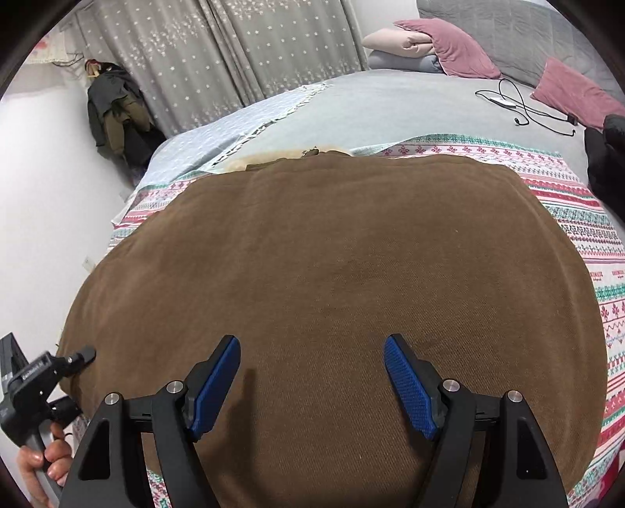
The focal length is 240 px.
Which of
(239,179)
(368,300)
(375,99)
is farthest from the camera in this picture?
(375,99)

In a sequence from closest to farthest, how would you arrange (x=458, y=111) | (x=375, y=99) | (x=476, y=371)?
1. (x=476, y=371)
2. (x=458, y=111)
3. (x=375, y=99)

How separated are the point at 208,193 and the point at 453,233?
25.5cm

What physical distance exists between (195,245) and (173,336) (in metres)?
0.092

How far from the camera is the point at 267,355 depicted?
0.132 metres

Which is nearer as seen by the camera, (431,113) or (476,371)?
(476,371)

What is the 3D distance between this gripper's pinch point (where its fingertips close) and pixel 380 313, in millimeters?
41

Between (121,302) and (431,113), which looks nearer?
(121,302)

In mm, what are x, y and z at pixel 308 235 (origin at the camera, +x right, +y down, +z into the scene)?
(-2, -28, 184)

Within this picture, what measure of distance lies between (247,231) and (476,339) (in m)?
0.190

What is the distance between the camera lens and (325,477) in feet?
0.268

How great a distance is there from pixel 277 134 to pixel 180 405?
2.166ft

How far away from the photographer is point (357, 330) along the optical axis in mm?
129

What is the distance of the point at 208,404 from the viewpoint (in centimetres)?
7.0

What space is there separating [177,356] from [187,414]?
10.2cm

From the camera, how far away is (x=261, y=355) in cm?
13.3

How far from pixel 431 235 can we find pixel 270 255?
0.121 meters

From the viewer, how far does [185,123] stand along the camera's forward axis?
1615mm

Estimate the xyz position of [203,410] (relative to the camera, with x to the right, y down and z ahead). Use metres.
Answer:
(-0.036, 0.047, 0.066)

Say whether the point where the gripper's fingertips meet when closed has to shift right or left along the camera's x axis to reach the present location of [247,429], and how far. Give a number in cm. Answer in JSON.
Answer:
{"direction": "left", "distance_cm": 3.5}

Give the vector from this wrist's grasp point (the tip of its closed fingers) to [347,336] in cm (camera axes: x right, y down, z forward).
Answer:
(1.9, -0.1, -0.1)

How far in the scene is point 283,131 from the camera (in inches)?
22.71

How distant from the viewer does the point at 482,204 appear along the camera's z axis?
158mm

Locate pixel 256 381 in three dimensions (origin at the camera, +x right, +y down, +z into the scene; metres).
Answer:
(-0.031, 0.062, 0.123)

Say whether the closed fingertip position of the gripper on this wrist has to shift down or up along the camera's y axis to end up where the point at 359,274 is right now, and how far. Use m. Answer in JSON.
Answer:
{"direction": "up", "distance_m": 0.034}

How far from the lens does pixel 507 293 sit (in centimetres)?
11.3

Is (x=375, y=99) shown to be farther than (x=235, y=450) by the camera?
Yes
